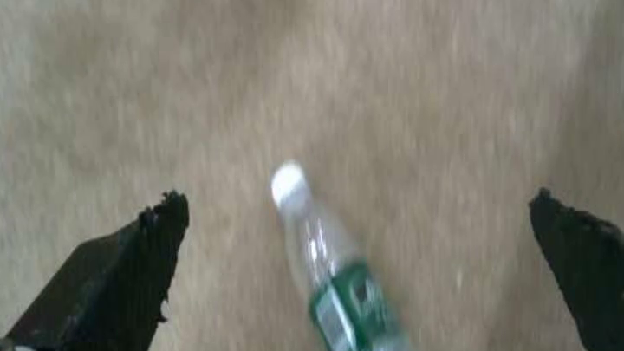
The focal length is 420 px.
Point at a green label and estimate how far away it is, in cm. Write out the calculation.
Position in the image: (353, 317)
Endpoints: (321, 334), (385, 302)
Apparent size = sqrt((385 - 321)**2 + (334 - 302)**2) = 72 px
Actual size ~ 5.3 cm
Distance from the camera = focal length * actual size / apparent size = 420 * 5.3 / 72 = 30.9 cm
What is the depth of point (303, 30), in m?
0.470
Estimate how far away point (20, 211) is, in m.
0.430
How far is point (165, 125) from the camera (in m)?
0.447
